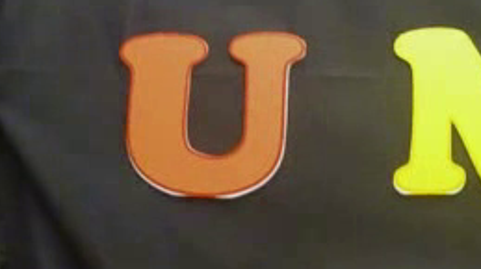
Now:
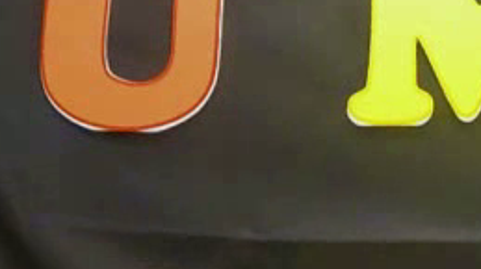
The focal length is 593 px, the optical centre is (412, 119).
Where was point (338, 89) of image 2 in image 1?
[386, 164]
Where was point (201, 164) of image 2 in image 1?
[269, 225]
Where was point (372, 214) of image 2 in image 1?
[415, 267]
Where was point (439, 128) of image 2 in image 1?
[471, 196]
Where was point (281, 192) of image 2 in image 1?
[338, 248]
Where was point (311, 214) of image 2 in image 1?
[363, 267]
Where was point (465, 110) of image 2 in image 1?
out of view
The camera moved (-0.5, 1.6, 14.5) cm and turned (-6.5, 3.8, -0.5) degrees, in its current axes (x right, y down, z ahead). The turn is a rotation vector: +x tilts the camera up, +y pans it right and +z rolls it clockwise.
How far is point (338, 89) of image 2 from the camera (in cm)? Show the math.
In image 1: (386, 164)
Lens distortion: too large to triangulate
Estimated depth ≈ 76.9 cm
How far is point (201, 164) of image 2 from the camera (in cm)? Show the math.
In image 1: (269, 225)
Lens distortion: too large to triangulate
Estimated depth ≈ 74.4 cm
